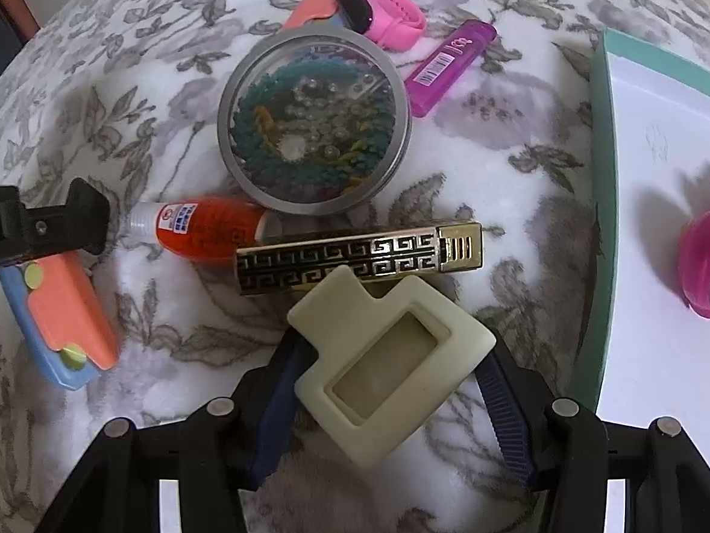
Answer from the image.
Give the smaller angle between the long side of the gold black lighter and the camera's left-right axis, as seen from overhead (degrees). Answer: 7°
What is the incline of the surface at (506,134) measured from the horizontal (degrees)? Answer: 0°
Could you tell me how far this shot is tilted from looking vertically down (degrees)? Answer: 22°
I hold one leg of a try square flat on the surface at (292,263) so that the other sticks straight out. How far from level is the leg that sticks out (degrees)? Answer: 55°
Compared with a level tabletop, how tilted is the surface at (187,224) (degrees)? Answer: 6°
